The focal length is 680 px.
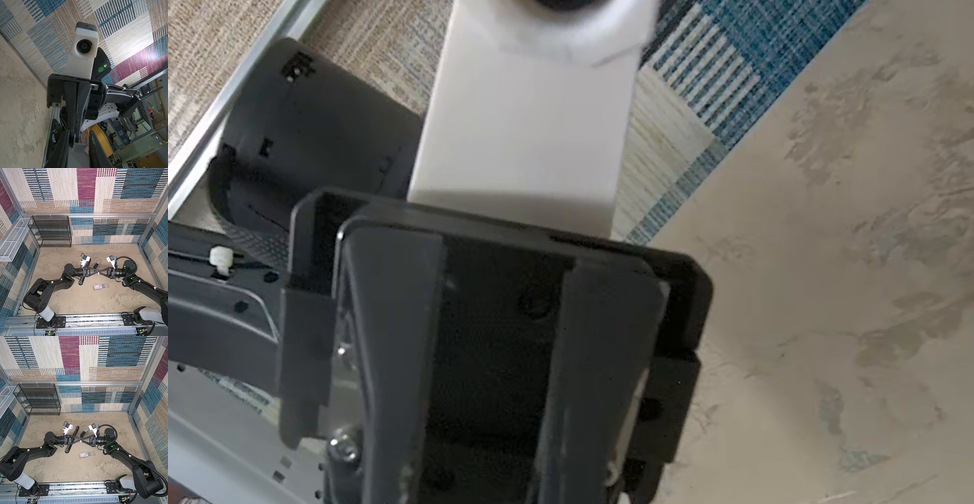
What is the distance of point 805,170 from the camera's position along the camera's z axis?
0.587m

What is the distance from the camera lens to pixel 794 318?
0.484 metres

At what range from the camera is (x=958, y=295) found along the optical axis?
40.0 centimetres

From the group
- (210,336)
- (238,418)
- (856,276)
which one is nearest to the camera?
(210,336)

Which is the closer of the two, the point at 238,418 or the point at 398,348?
the point at 398,348

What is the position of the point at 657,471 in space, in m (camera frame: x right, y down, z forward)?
(0.022, 0.055, 0.182)

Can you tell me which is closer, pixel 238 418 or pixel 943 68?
pixel 238 418

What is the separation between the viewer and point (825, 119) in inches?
24.04

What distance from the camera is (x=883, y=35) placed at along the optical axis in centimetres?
62.4

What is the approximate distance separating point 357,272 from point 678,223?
23.00 inches

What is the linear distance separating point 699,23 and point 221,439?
579 millimetres

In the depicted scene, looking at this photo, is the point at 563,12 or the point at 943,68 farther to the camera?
the point at 943,68

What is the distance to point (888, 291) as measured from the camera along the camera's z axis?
43.8 cm

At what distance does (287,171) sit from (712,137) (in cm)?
61.2

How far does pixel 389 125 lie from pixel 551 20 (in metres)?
0.108

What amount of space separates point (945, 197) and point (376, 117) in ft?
1.199

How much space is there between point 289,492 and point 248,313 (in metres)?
0.185

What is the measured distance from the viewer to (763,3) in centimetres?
74.2

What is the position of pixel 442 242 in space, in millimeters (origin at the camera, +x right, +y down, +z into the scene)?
(-27, -1, 138)

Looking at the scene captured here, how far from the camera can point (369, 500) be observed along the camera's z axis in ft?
0.308

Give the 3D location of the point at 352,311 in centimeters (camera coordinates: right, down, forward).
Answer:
(-4.3, 1.1, 12.9)

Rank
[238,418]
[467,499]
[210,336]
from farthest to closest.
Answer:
[238,418], [210,336], [467,499]

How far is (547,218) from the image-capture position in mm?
154
